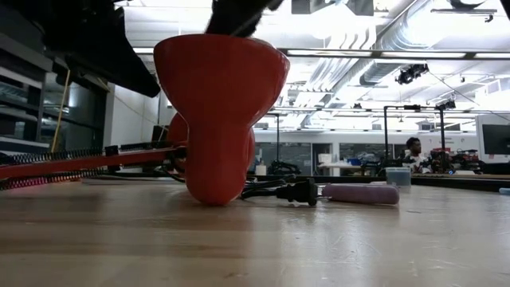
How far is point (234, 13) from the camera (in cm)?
20.7
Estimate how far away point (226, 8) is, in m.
0.20
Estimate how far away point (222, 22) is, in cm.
20.8
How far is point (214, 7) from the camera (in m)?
0.20
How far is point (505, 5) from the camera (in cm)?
36.0
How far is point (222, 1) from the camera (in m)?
0.20
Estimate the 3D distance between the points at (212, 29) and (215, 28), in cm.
0.3
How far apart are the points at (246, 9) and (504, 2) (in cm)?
39.5
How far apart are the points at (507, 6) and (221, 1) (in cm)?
41.5
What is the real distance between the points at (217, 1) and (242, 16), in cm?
2.2
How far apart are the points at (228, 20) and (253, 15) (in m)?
0.02
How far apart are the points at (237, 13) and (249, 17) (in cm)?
1.0
